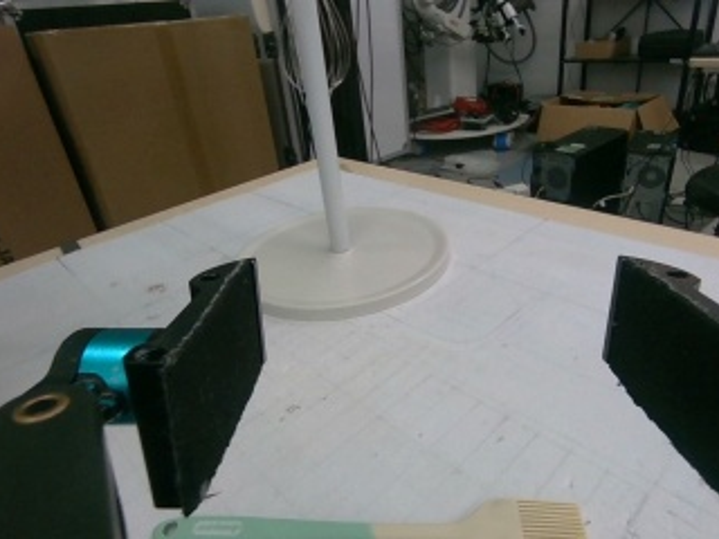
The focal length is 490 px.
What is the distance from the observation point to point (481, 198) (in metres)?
0.605

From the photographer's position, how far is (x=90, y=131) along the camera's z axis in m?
1.636

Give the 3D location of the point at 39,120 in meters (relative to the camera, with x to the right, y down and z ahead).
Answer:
(-1.016, -0.475, 1.592)

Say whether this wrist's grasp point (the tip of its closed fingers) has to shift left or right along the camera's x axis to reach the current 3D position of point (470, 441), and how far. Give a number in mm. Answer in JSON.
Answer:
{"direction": "right", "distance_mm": 47}

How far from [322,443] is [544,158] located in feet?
5.425

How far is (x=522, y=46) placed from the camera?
3322 millimetres

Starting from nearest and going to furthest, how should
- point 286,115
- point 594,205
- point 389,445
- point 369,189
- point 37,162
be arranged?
point 389,445, point 369,189, point 37,162, point 594,205, point 286,115

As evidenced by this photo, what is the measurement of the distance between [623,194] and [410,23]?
5.845 ft

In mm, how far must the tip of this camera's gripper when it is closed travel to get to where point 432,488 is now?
171

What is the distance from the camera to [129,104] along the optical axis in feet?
5.569

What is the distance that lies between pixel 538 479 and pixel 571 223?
33.1 centimetres

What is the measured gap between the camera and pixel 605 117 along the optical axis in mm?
2345

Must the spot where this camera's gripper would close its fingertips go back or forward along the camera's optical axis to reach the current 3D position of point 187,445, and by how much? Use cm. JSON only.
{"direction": "back", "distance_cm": 4.1}

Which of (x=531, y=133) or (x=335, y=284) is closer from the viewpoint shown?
(x=335, y=284)

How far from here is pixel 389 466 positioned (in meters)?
0.261

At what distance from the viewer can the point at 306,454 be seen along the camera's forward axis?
0.276 meters

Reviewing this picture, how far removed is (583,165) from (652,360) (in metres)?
1.750

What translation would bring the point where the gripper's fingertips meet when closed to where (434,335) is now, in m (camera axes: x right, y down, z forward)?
(0.041, 0.040, 0.245)

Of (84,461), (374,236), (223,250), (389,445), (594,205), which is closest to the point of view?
(84,461)

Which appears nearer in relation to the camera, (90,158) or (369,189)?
(369,189)

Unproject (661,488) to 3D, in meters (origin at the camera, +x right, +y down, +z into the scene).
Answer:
(0.146, 0.106, 0.227)

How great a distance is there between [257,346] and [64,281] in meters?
0.505

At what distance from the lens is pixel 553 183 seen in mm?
1699

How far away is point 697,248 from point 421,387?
30.2cm

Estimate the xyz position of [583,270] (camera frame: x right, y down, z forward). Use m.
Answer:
(0.192, 0.001, 0.409)

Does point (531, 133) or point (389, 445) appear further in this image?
point (531, 133)

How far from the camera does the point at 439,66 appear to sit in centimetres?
307.8
